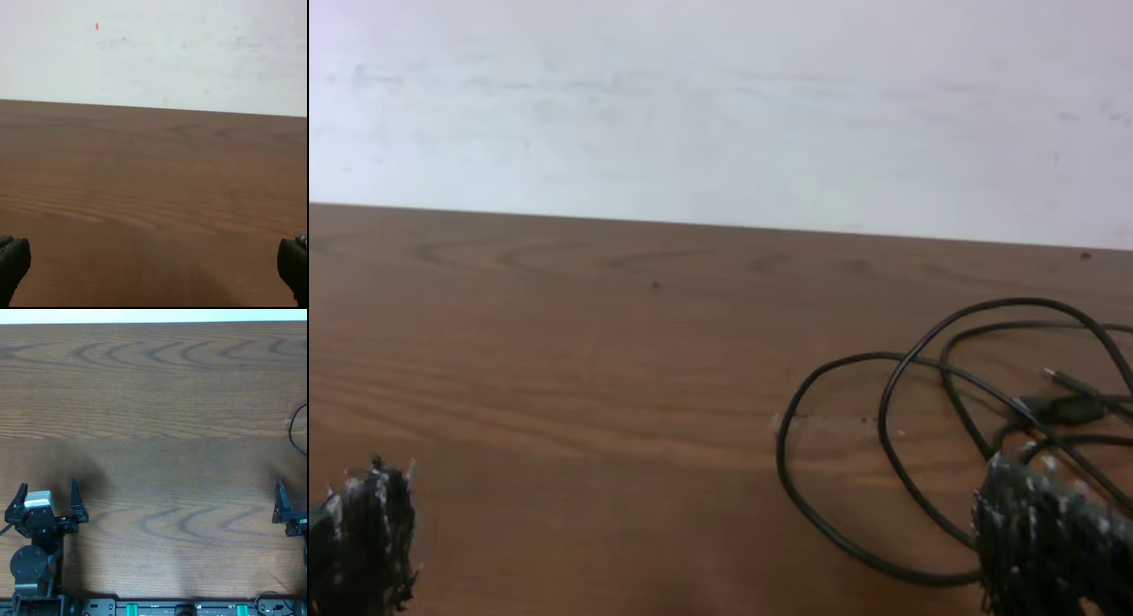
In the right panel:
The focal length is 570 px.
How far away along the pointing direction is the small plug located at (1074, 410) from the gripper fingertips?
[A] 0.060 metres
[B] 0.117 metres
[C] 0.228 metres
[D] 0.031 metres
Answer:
[C] 0.228 metres
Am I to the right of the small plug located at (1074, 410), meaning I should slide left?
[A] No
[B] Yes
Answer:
[A] No
